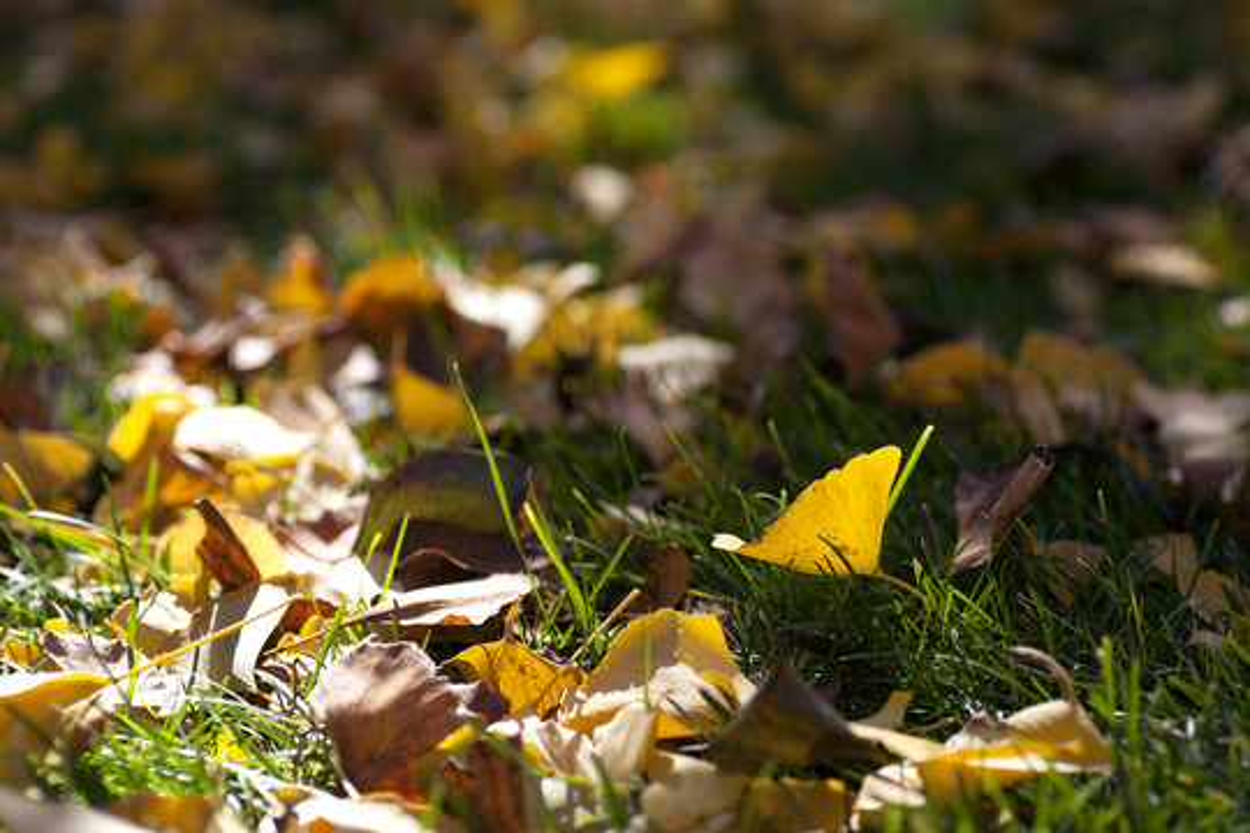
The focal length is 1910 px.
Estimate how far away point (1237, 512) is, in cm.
64.7
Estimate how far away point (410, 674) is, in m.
0.564
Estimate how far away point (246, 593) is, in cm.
63.5
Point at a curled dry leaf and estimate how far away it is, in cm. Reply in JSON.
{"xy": [670, 679], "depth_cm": 57.1}
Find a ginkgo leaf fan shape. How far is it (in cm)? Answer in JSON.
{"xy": [829, 521], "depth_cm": 57.9}
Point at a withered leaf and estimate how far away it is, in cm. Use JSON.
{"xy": [450, 602], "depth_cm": 61.7}
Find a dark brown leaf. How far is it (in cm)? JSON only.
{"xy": [385, 713], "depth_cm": 55.7}
